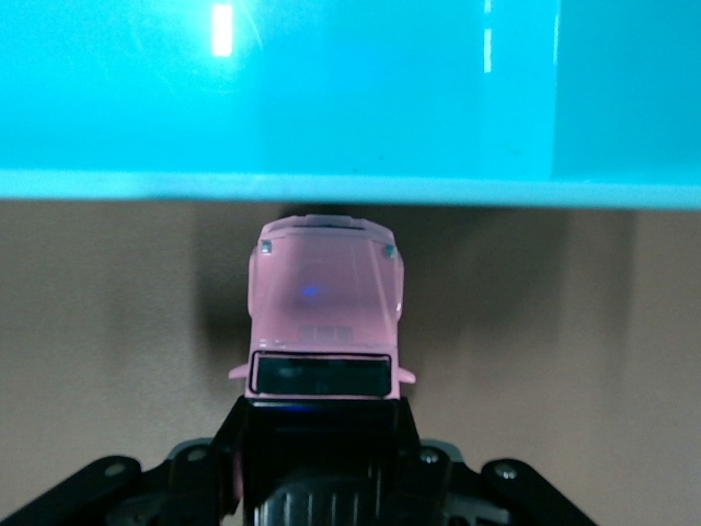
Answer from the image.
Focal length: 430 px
camera-to-pixel column 254, row 70 distance: 156 millimeters
pixel column 573, row 122 to pixel column 254, row 70 straight line: 119 millimeters
sensor-to-pixel column 573, row 122 distance: 155 millimeters
camera-to-pixel column 491, row 79 distance: 163 millimeters
